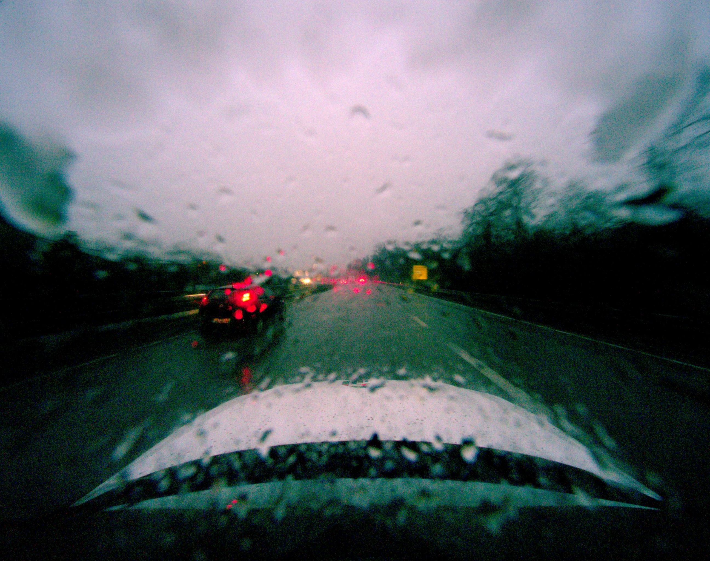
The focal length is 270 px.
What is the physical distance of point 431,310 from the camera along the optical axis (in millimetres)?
42861

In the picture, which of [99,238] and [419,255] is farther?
[419,255]

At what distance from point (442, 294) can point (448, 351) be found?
38550 mm

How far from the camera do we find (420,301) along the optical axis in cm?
4346

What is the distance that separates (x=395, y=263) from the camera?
44.0 meters

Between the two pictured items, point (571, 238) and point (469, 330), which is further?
point (571, 238)

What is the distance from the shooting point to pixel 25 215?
164 ft

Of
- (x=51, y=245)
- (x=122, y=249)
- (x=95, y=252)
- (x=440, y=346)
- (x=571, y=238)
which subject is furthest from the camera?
(x=571, y=238)

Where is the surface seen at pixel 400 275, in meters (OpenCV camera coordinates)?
(6.72, -0.49, 43.93)

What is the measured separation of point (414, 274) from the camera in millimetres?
43522

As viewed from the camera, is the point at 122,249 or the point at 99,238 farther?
the point at 122,249

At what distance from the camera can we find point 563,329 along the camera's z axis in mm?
8349

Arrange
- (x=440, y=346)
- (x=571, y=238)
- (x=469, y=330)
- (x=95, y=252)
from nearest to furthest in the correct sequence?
(x=440, y=346)
(x=469, y=330)
(x=95, y=252)
(x=571, y=238)

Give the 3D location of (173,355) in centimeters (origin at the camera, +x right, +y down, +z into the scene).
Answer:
(-321, 130, 458)

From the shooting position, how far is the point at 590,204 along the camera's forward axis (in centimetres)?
3737

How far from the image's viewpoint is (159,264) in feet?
90.2

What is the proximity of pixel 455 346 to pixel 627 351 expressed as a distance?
3794 mm

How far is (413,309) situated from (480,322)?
1341 inches

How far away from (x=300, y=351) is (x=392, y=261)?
3893 centimetres

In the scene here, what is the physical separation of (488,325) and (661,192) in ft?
88.5

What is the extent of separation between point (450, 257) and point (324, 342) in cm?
3909

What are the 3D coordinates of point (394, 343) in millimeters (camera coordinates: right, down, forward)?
(834, 1539, 6387)

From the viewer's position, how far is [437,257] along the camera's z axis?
42.9m
